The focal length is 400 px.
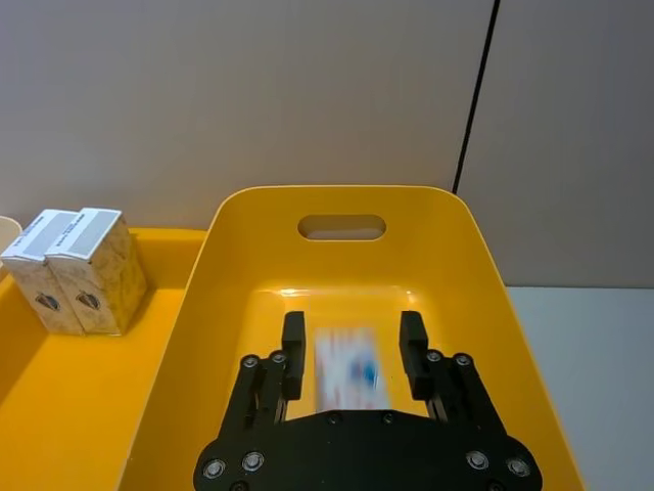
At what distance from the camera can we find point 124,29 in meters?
0.266

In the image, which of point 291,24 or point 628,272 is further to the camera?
point 628,272

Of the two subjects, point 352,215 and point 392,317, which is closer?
point 352,215

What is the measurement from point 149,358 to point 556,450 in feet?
1.024

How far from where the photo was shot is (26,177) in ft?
1.149

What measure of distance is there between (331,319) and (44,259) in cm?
24.1

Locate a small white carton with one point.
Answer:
(353, 373)

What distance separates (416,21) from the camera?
10.10 inches

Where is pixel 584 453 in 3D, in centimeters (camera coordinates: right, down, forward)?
(19.2, 15.6, 29.9)

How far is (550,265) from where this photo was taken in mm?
394

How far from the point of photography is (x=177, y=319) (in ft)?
0.790

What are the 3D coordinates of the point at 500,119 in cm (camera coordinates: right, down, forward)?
(12.8, -9.4, 29.7)

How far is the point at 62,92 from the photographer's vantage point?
29.7cm

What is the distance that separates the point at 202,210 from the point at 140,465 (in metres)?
0.228

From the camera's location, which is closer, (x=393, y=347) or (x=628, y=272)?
(x=393, y=347)

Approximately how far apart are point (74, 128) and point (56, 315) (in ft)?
0.524

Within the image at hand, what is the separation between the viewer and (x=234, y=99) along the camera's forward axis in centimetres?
29.6

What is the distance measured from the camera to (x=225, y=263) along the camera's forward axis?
33.6cm
